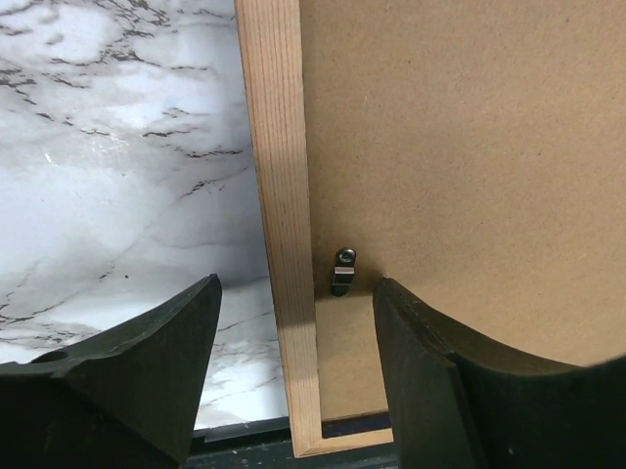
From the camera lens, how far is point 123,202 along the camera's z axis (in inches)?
5.05

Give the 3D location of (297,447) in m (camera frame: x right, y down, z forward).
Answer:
(-0.009, 0.108, 0.196)

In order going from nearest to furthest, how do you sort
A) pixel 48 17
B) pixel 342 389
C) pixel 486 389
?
pixel 486 389
pixel 48 17
pixel 342 389

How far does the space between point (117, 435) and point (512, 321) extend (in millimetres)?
173

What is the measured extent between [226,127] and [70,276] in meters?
0.083

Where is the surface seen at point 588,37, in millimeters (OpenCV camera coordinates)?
(81, -60, 113)

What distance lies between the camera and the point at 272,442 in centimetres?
23.0

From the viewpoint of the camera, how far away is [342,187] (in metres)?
0.128

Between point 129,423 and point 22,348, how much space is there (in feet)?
0.390

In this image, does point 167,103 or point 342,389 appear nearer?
point 167,103

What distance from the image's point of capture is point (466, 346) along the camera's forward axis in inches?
3.19

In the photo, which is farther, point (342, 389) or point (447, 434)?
point (342, 389)

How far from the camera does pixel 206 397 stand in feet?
0.633

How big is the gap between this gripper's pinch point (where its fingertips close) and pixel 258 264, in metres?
0.019

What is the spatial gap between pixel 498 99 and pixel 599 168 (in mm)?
53

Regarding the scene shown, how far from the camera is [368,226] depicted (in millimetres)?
139

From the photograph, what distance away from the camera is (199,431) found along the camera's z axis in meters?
0.211

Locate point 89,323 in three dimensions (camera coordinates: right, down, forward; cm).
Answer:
(-9.3, 3.5, 15.5)

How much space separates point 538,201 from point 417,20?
0.270 ft

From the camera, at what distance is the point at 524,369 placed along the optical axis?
6.2 centimetres

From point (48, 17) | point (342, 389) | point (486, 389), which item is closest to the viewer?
point (486, 389)

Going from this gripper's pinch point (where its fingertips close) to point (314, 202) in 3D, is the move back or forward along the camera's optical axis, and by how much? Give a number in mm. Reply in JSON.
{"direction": "back", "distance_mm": 20}

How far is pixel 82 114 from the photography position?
0.365ft

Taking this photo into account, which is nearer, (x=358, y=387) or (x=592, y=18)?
(x=592, y=18)

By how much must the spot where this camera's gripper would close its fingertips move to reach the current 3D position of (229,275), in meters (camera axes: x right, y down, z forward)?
(-0.028, -0.004, 0.003)

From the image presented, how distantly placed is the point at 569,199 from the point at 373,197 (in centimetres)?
7.8

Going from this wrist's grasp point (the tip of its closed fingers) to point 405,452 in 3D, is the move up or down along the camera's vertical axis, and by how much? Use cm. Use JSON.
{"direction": "down", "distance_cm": 4.0}
